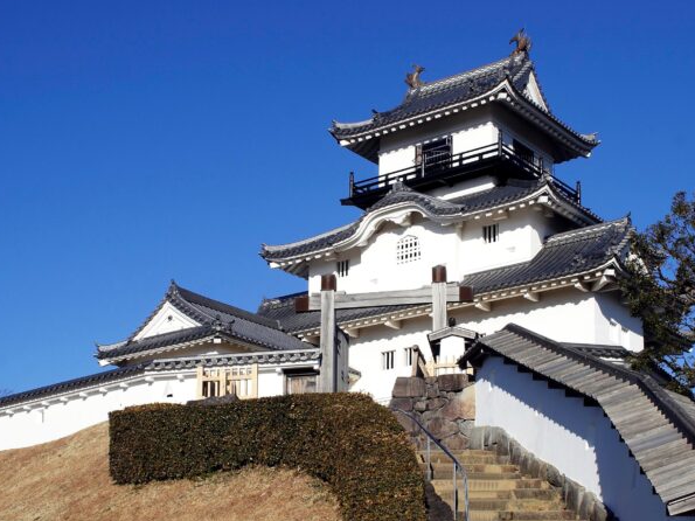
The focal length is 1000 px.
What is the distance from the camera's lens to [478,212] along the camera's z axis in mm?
32988

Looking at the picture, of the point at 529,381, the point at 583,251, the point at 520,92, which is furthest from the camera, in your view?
the point at 520,92

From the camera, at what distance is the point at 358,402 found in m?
15.5

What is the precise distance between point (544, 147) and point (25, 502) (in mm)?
26764

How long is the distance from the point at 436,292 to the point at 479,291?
9.86 m

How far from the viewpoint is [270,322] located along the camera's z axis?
3550 centimetres

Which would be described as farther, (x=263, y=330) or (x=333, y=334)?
(x=263, y=330)

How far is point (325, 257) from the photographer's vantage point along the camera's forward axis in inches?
1453

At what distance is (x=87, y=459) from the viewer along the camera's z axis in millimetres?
20428

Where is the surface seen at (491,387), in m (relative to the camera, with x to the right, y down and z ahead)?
(2.42, 2.14, 16.79)

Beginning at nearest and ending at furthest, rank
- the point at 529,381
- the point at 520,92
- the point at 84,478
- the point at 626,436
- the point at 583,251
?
the point at 626,436
the point at 529,381
the point at 84,478
the point at 583,251
the point at 520,92

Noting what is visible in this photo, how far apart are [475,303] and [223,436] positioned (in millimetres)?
15969

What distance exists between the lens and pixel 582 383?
12.6 meters

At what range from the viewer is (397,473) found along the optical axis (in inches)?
500

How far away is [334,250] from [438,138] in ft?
20.7

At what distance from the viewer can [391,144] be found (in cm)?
3967

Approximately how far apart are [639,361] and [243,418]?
945cm

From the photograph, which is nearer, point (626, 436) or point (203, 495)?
point (626, 436)

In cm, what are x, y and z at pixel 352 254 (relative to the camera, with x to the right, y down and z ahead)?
(17, -23, 3623)

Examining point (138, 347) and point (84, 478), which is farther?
point (138, 347)

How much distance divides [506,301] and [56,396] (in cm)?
1371

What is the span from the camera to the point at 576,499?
12820 millimetres

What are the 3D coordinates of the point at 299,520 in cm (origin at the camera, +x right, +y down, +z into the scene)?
(-64, 348, 1333)
